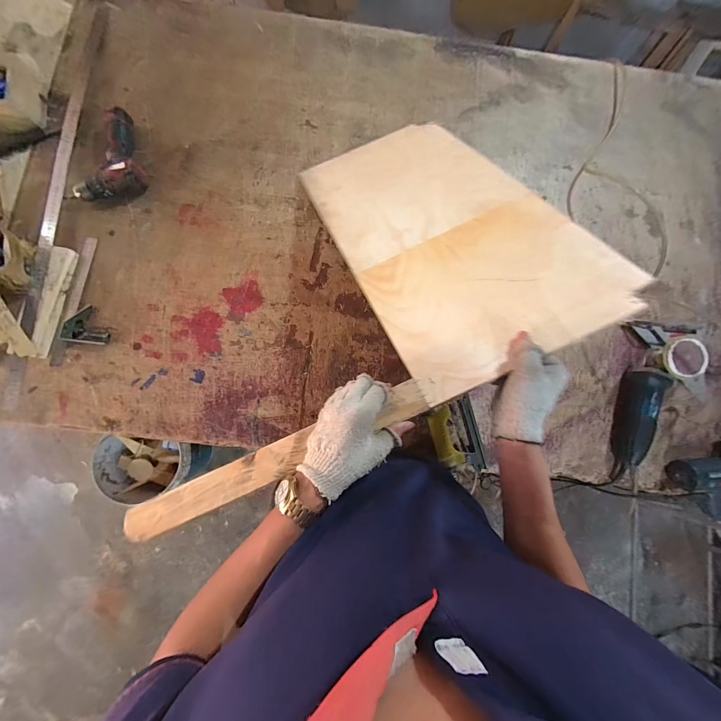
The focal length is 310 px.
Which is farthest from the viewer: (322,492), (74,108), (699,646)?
(699,646)

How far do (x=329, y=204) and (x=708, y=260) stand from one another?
0.897 metres

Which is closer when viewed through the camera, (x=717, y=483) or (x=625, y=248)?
(x=717, y=483)

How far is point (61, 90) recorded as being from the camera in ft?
2.347

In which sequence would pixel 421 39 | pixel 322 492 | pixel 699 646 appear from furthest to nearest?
pixel 699 646 → pixel 421 39 → pixel 322 492

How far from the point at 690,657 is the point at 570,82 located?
6.386ft

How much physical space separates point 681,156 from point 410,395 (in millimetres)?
1011

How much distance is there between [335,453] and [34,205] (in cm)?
83.3

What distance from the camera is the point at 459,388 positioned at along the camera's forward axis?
403mm

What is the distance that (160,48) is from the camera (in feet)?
2.420

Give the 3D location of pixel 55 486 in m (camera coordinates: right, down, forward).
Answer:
(-1.191, 0.491, 1.225)

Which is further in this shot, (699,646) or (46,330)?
(699,646)

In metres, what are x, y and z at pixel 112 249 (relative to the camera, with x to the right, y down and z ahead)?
(-0.538, -0.241, 0.683)

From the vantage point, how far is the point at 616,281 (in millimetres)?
418

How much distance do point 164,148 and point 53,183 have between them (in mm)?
238

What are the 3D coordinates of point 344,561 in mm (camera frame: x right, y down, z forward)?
(-15, 185, 289)

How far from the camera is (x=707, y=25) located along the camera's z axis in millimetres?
1091

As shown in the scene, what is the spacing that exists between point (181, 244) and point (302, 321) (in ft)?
1.046

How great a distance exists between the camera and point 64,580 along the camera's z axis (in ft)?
3.876

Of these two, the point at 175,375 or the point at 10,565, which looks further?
the point at 10,565

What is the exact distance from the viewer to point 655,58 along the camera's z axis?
4.084ft

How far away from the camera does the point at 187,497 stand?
1.364 ft

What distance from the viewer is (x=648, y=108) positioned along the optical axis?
805 mm
